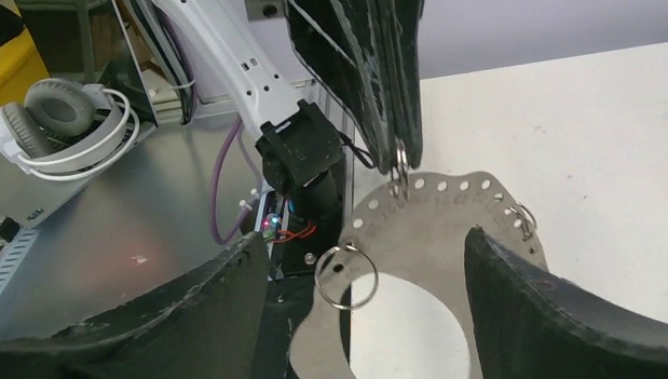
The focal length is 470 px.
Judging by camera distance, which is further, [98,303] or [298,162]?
[98,303]

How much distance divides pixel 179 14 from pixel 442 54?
1.483 feet

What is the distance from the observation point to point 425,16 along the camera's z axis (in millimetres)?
725

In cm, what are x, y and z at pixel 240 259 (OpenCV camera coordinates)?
(-2.3, 1.7, 11.8)

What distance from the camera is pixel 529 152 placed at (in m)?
0.580

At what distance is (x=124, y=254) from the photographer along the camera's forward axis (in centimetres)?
62.6

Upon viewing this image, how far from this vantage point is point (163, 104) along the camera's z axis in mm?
804

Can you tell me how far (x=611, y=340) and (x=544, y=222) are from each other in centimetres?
48.0

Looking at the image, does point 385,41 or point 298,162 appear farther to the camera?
point 298,162

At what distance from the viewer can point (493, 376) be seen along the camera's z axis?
111 mm

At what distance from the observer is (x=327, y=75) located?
19.2 centimetres

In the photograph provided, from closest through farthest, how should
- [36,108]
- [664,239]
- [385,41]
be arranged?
[385,41], [664,239], [36,108]

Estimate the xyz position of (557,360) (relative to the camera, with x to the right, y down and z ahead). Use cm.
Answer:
(3.6, 2.8, 7.3)

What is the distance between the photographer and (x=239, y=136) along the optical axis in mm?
755

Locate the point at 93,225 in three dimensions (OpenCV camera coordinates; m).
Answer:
(-0.339, 0.050, 0.685)

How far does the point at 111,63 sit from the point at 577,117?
2.407 ft

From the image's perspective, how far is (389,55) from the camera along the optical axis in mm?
165

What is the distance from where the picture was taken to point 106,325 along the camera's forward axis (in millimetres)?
78

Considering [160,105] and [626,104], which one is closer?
[626,104]

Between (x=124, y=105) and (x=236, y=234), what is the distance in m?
0.325

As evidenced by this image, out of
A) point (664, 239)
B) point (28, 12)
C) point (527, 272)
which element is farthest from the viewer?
point (28, 12)

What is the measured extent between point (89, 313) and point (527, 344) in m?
0.591

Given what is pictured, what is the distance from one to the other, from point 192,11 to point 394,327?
0.370m
